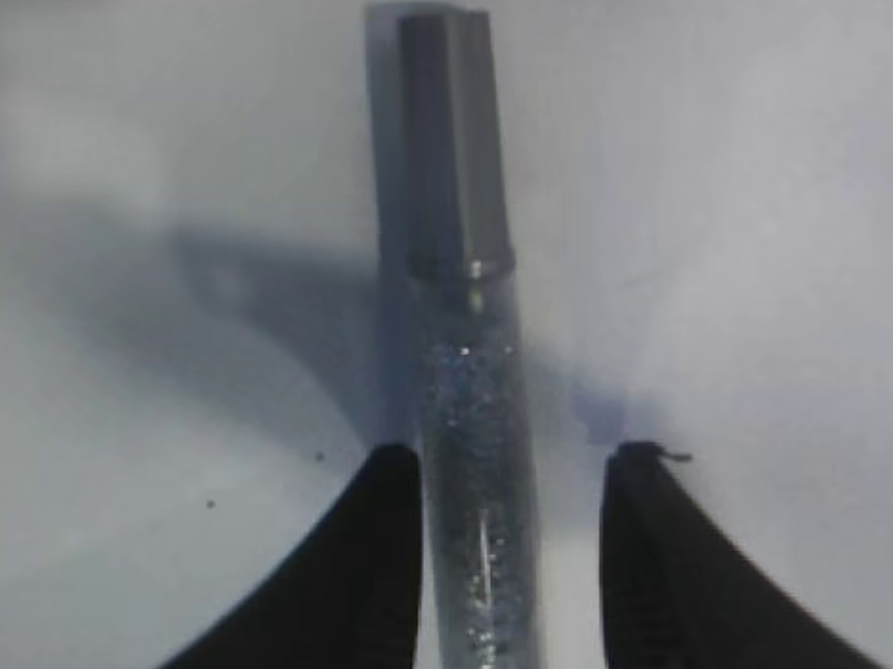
Q1. How would you describe where the silver glitter glue pen at pixel (468, 412) is, relative to the fingers, on all three gripper axes? Round it.
A1. left by 0.01 meters / up by 0.01 meters / forward by 0.01 meters

